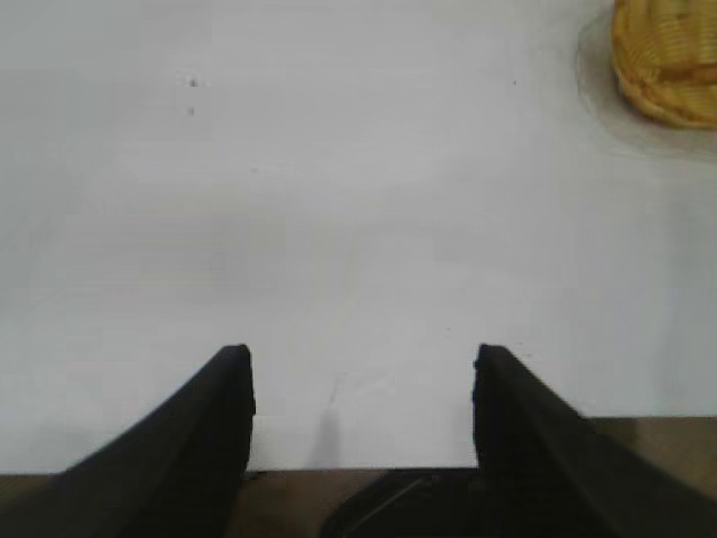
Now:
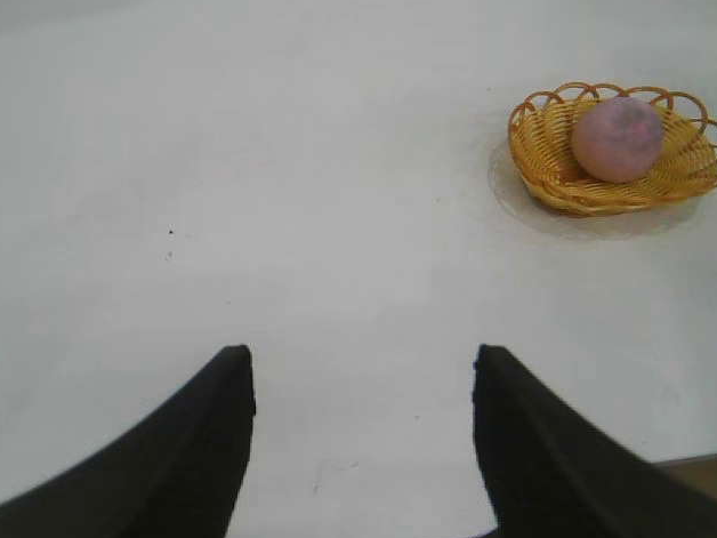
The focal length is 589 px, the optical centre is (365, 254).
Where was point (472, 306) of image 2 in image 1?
[526, 221]
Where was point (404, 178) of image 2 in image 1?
[472, 50]
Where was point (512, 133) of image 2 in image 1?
[618, 8]
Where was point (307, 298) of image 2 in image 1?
[342, 187]
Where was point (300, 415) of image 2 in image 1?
[322, 320]
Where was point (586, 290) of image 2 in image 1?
[659, 219]
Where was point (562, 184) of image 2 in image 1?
[659, 83]
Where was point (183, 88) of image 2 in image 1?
out of view
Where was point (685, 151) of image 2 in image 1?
out of view
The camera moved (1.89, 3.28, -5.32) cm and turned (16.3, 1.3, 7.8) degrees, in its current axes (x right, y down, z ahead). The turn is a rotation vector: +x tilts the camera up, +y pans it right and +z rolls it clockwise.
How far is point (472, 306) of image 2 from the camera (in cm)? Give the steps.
In image 1: (526, 221)
Lens distortion: small
With the camera's turn undone = (526, 221) rotated by (-16.3, -1.3, -7.8) degrees = (520, 369)
Shift in y = 369 - 306 = 63 px
Pixels from centre = 369 - 254 = 115 px
Depth = (focal length * move down - pixels from centre * move ahead) / shift = (589 * 3.28 - 115 * (-5.32)) / 63 = (1931.92 - (-611.8)) / 63 = 2543.72 / 63 = 40.4 cm
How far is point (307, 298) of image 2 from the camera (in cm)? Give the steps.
In image 1: (342, 187)
Lens distortion: small
With the camera's turn undone = (342, 187) rotated by (-16.3, -1.3, -7.8) degrees = (331, 360)
Shift in y = 360 - 298 = 62 px
Pixels from centre = 360 - 254 = 106 px
Depth = (focal length * move down - pixels from centre * move ahead) / shift = (589 * 3.28 - 106 * (-5.32)) / 62 = (1931.92 - (-563.92)) / 62 = 2495.84 / 62 = 40.3 cm
